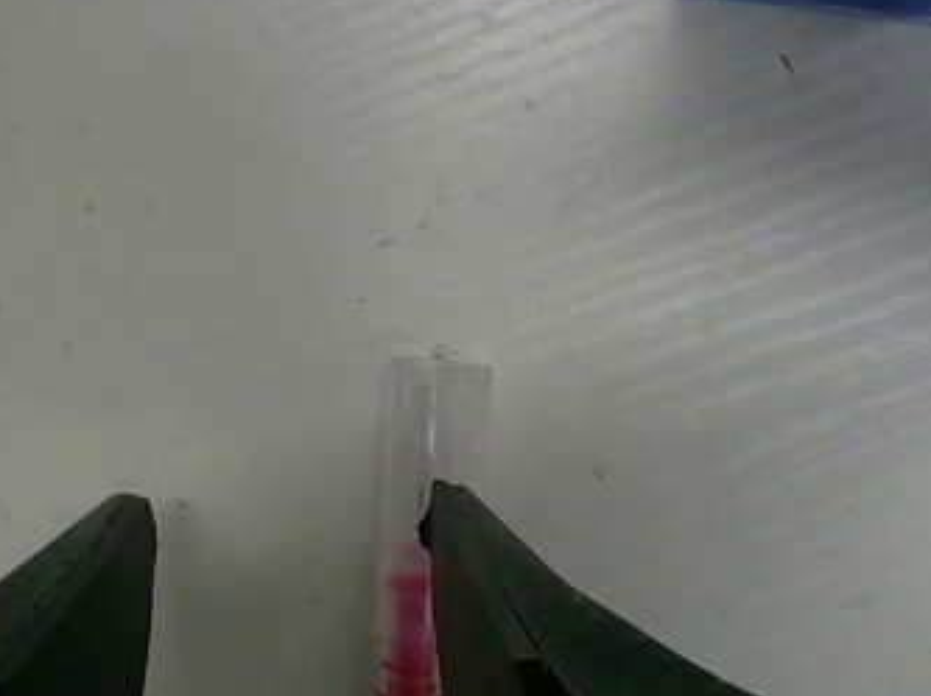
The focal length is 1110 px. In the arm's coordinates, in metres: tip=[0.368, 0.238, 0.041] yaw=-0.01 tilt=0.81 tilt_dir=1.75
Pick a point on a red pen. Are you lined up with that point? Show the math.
Red pen: at (440, 403)
Going straight down, the gripper lands at: (312, 495)
Gap right in the image ≈ 0.019 m
Gap up in the image ≈ 0.013 m
Image right, in the arm's axes = (cos(yaw), sin(yaw)) = (cos(-0.01), sin(-0.01)) = (1.000, -0.010)
Image up, in the arm's axes = (-sin(yaw), cos(yaw)) = (0.010, 1.000)
Move = gap right × image right + gap up × image up = 0.019 × (1.000, -0.010) + 0.013 × (0.010, 1.000) = (0.019, 0.013) m
Target = tip + move = (0.368, 0.238) + (0.019, 0.013) = (0.387, 0.251) m
Length of the move = √(0.019² + 0.013²) = 0.023 m
Lined up (within 0.02 m)? 0.023 ≥ 0.02, so no
